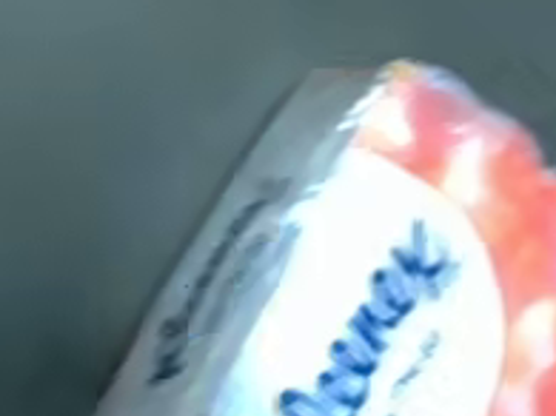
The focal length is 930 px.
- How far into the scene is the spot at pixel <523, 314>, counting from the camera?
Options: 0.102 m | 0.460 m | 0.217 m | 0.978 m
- 0.102 m
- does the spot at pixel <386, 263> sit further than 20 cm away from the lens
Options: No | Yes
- No
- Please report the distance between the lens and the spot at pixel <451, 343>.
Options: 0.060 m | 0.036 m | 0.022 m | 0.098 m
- 0.098 m
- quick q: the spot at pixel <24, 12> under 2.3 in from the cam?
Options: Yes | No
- No
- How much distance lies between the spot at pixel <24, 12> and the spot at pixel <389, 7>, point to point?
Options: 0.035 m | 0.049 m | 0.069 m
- 0.049 m
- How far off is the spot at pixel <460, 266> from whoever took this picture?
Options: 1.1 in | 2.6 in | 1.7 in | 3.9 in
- 3.9 in
